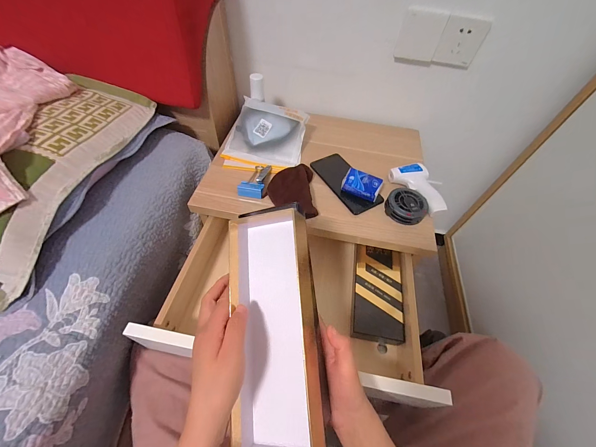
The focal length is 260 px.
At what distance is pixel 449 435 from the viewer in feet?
1.285

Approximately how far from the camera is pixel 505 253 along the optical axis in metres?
0.731

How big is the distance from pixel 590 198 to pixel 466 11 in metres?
0.442

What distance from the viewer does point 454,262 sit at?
0.979m

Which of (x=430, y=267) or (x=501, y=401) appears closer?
(x=501, y=401)

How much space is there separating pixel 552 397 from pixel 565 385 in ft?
0.154

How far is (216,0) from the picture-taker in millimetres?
530

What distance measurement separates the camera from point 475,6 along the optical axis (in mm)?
497

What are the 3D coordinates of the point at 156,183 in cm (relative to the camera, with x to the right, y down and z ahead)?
(-28.4, -8.0, 51.8)

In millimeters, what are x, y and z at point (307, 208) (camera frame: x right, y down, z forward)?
(19, -28, 505)

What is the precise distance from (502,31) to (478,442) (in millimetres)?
936

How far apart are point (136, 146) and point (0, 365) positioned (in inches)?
15.56

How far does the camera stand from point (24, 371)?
1.089 ft

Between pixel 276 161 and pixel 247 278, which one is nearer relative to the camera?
pixel 247 278

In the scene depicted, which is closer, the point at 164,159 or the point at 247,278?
the point at 247,278

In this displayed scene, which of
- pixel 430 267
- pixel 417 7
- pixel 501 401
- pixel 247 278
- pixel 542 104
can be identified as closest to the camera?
pixel 247 278

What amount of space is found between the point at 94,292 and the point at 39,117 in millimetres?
323

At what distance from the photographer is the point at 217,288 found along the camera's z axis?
32.7cm

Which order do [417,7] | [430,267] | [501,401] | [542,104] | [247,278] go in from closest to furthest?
1. [247,278]
2. [501,401]
3. [417,7]
4. [542,104]
5. [430,267]

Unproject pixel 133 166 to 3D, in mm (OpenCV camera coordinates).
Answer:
(-340, -117, 532)

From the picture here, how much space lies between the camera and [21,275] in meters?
0.363

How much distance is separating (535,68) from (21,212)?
43.57 inches

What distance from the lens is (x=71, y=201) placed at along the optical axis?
422mm
